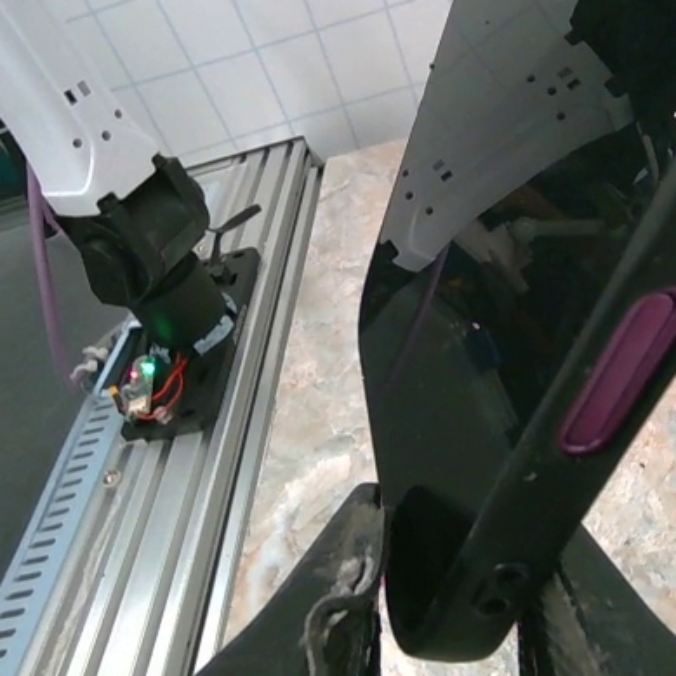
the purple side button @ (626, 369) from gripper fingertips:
4.7 centimeters
